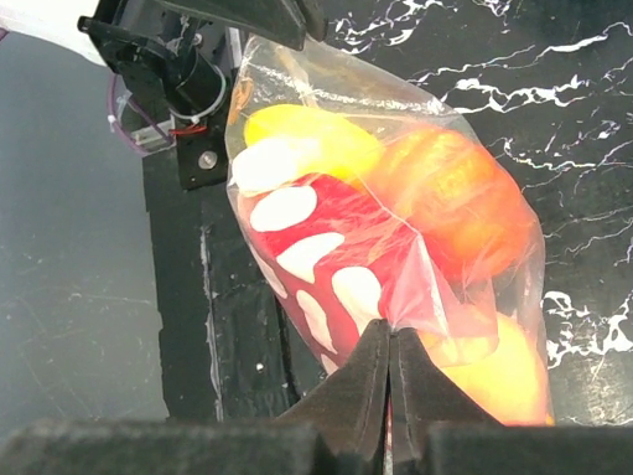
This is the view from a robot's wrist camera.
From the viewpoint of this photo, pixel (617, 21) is 45 cm away.
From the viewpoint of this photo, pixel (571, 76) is 45 cm away.
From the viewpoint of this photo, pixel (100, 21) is 46 cm away.
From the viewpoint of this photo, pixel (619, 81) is 44 cm away.
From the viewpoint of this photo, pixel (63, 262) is 59 cm away.
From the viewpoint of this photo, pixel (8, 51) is 73 cm away.
